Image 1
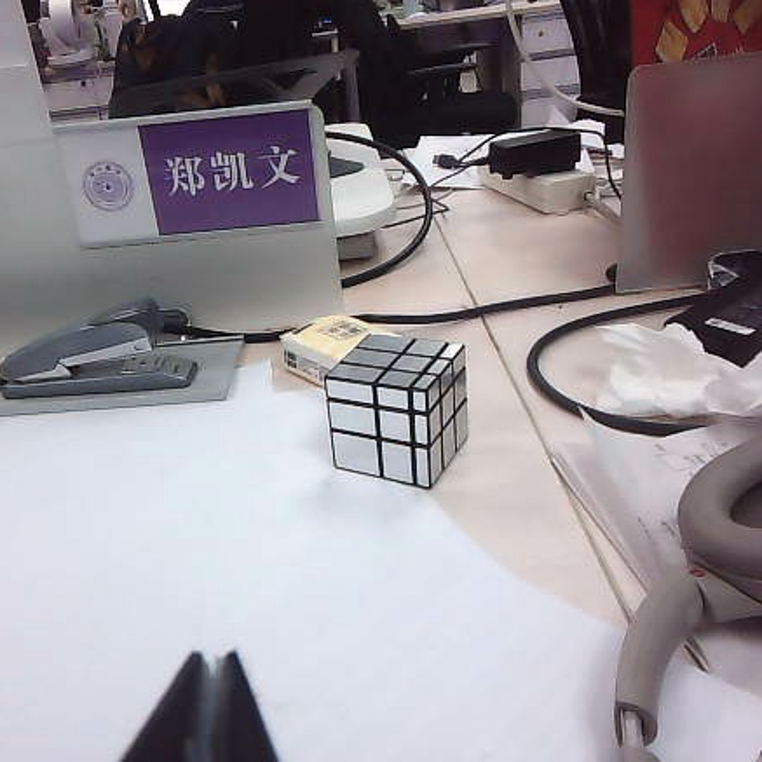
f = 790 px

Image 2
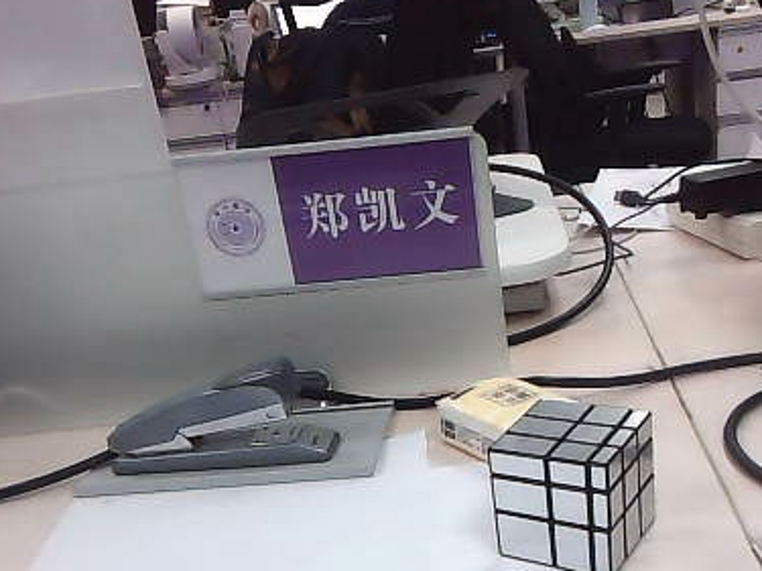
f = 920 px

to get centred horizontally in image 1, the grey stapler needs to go right.
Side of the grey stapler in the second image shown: left.
